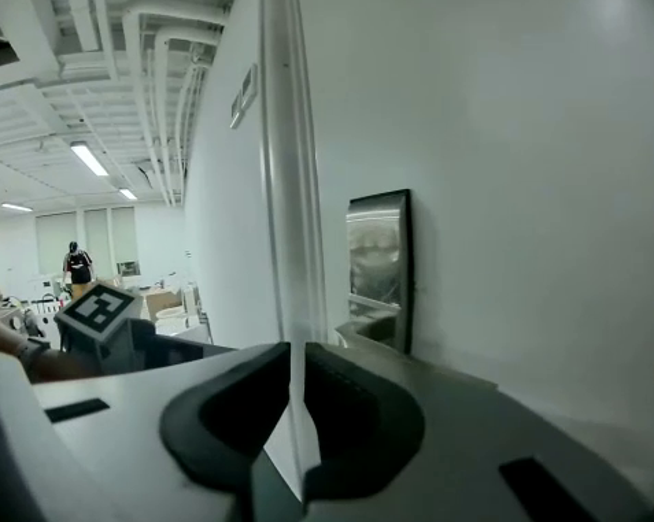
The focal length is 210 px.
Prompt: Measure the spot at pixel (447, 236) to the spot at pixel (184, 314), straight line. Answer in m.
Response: 3.029 meters

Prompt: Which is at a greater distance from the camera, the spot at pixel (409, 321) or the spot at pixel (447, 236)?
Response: The spot at pixel (409, 321)

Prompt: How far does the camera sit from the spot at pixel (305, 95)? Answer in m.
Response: 0.245 meters

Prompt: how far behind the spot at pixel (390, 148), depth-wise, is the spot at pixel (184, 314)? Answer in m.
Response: 2.166 meters

